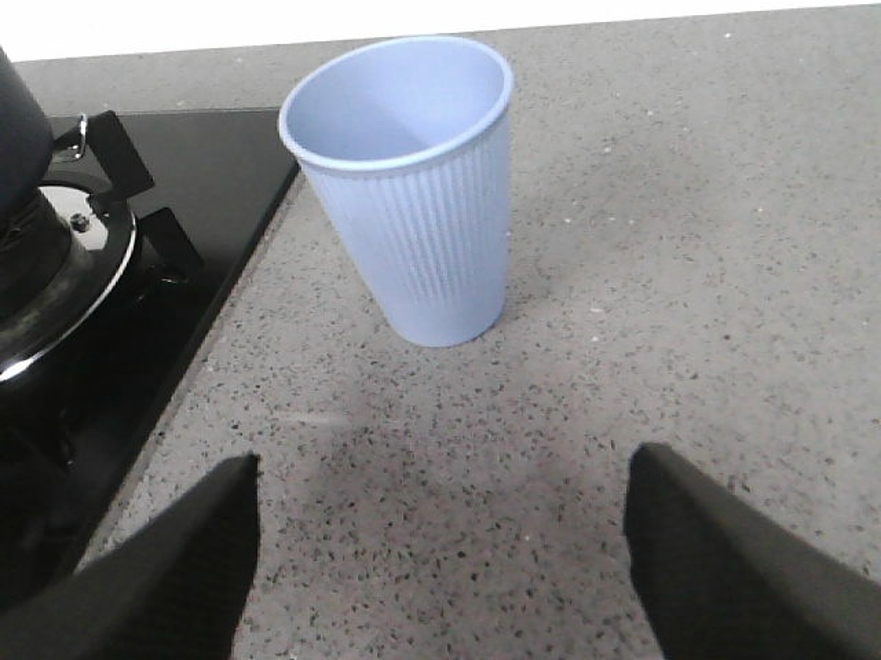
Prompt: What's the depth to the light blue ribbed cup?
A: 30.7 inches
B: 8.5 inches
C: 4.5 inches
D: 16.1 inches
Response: B: 8.5 inches

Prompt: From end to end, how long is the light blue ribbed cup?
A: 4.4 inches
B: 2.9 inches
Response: A: 4.4 inches

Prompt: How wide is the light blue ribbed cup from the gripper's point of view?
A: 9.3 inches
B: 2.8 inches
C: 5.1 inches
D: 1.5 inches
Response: B: 2.8 inches

